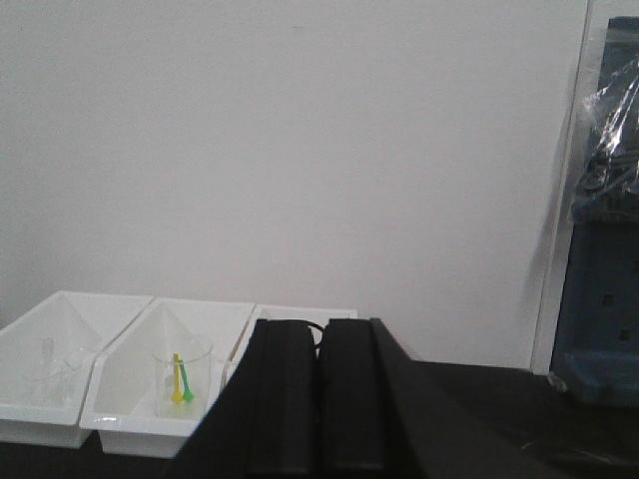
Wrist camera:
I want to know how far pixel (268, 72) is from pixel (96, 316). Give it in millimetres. ~462 millimetres.
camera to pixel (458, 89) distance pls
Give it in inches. ~28.2 inches.
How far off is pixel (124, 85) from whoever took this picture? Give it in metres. ~0.751 metres.
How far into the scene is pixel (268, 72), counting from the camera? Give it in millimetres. ~730 millimetres.
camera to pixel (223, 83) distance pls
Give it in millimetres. ~739 millimetres.
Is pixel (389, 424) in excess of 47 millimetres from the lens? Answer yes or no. Yes.
